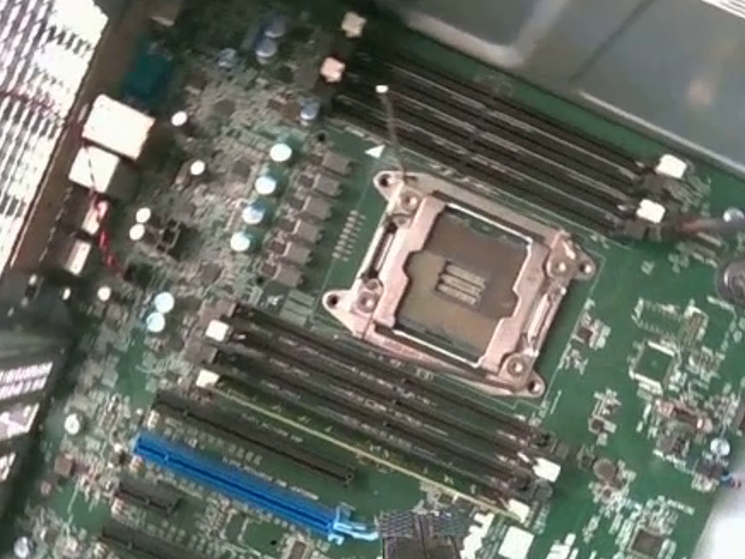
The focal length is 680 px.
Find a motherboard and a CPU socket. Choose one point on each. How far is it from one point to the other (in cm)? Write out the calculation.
Motherboard: pixel (388, 288), depth ≈ 28.6 cm
CPU socket: pixel (460, 288), depth ≈ 29.2 cm
Offset across the image ≈ 3.1 cm
Depth offset = 29.2 - 28.6 = 0.6 cm
Straight-line distance = √(offset across the image² + depth offset²) = √(3.1² + 0.6²) = 3.2 cm
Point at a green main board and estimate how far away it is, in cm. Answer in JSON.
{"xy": [646, 335], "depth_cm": 29.6}
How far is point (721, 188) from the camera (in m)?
0.30
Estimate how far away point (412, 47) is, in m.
0.29
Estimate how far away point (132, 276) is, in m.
0.28
